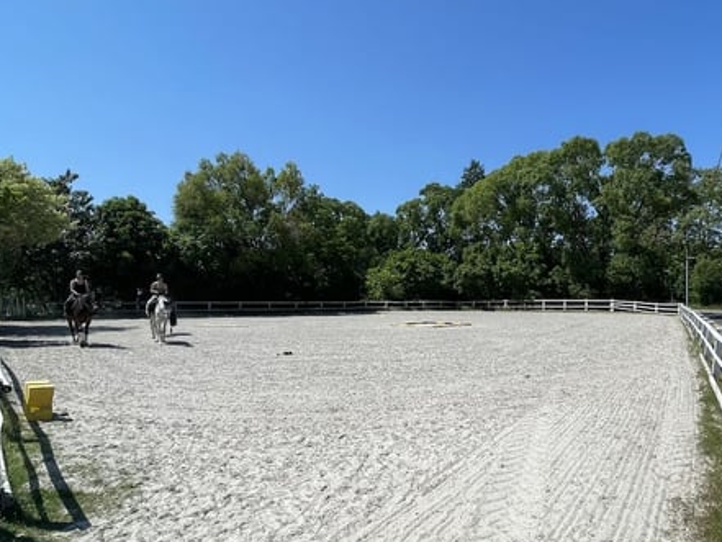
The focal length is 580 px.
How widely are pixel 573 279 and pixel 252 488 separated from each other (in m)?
44.1

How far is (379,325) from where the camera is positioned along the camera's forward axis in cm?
2882

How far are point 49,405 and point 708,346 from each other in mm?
11342

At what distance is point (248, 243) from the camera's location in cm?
4692

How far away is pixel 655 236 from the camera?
4294 centimetres

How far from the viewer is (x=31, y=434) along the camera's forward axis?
6.82m

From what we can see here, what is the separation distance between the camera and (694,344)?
50.5 ft

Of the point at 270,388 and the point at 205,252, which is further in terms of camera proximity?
the point at 205,252

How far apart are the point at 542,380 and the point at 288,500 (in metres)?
6.54

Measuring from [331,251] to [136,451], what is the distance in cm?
4352

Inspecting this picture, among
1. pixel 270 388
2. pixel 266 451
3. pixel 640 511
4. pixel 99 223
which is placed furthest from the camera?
pixel 99 223

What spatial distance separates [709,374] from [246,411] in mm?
7733

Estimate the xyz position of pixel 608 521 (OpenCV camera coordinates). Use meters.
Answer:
(1.83, 1.86, 3.94)

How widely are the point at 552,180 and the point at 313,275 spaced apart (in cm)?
2127

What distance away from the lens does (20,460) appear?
19.2ft

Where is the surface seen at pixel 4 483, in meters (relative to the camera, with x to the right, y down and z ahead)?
(-2.72, 1.68, 4.94)

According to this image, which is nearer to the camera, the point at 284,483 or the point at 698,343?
the point at 284,483

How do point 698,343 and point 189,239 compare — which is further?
point 189,239

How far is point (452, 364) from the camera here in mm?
12497

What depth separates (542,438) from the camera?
20.4ft

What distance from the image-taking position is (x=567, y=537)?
3729 millimetres

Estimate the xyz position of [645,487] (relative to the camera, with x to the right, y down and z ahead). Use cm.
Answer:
(247, 188, 457)

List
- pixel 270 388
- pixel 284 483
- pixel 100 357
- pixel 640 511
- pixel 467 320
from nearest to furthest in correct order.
pixel 640 511 < pixel 284 483 < pixel 270 388 < pixel 100 357 < pixel 467 320
